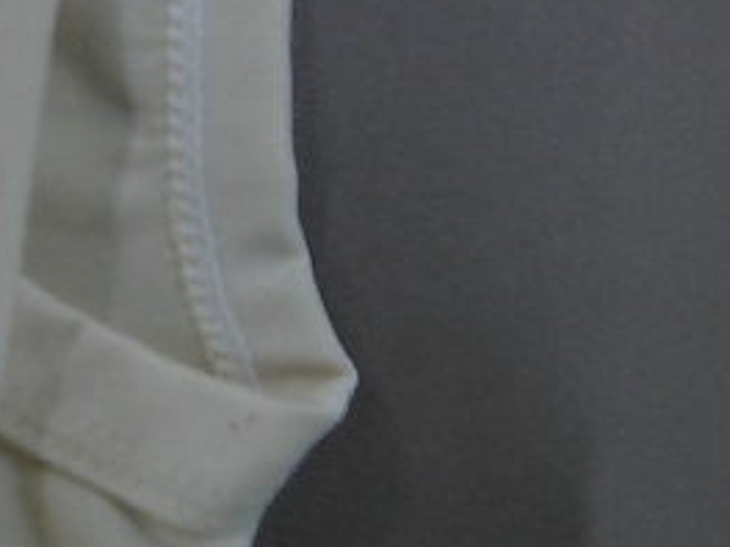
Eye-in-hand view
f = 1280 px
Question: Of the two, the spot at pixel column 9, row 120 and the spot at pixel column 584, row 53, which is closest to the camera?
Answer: the spot at pixel column 9, row 120

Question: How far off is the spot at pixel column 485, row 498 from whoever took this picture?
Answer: approx. 17.1 cm

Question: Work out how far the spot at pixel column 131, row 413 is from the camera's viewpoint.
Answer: approx. 15.2 cm

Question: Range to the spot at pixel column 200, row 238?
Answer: approx. 15.6 cm

